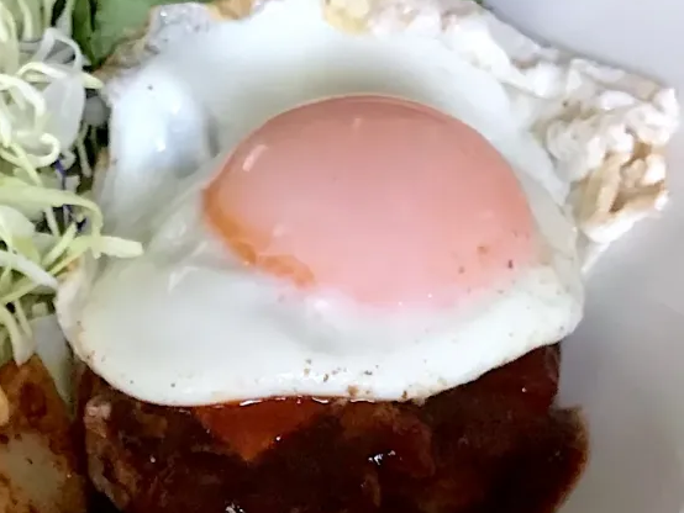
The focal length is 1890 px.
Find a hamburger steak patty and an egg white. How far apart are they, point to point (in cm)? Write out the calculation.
Hamburger steak patty: at (317, 476), depth ~ 32.6 cm
Egg white: at (300, 62), depth ~ 35.8 cm
Gap across the image ~ 7.8 cm
Depth gap = 35.8 - 32.6 = 3.2 cm
Total distance = sqrt(gap across the image**2 + depth gap**2) = sqrt(7.8**2 + 3.2**2) = 8.4 cm
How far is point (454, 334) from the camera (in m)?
0.329
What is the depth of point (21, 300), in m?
0.351
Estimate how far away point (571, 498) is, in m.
0.329
